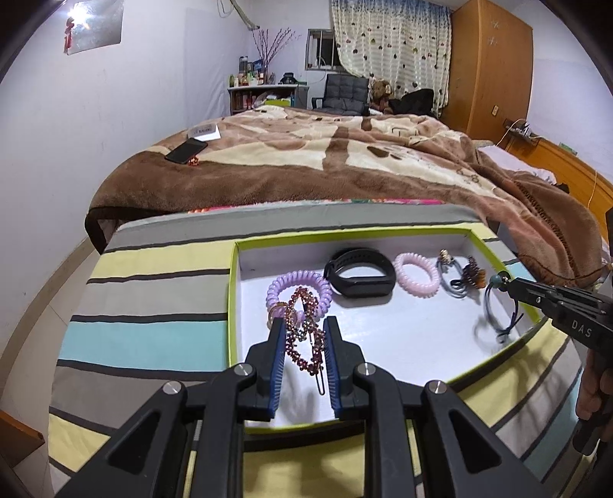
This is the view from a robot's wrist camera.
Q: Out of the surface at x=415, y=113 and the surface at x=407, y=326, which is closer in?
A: The surface at x=407, y=326
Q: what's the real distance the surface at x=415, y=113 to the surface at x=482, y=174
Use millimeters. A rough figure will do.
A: ~1332 mm
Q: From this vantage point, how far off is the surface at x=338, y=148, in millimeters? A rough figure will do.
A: ~712 mm
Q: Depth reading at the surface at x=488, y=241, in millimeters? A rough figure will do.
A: ~278 mm
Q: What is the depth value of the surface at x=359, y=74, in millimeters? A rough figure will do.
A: ~1749 mm
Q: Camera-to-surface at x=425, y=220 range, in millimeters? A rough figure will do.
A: ~300 mm
